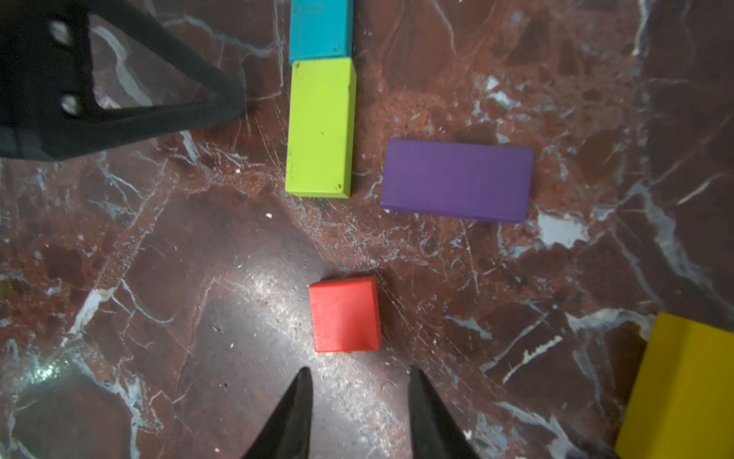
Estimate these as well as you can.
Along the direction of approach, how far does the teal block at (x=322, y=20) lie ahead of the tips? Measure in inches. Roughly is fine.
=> ~4 in
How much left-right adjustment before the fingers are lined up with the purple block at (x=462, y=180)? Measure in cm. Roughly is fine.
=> Right by 4 cm
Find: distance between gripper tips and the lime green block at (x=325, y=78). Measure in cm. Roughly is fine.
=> ~12 cm
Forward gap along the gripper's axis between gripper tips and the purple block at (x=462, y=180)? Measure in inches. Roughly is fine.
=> ~2 in
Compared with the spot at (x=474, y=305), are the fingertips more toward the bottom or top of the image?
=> Bottom
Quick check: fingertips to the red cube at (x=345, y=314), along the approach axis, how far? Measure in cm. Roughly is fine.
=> ~3 cm
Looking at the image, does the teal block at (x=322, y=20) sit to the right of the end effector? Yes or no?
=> No
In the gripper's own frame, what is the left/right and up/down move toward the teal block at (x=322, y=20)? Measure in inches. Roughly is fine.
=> Left by 1 in / up by 5 in
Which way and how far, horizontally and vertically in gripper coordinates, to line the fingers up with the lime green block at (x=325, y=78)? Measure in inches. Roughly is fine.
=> Left by 1 in / up by 4 in
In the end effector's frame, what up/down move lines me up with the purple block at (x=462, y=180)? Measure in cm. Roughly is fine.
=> Up by 6 cm
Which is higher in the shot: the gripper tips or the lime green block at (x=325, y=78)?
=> The lime green block at (x=325, y=78)
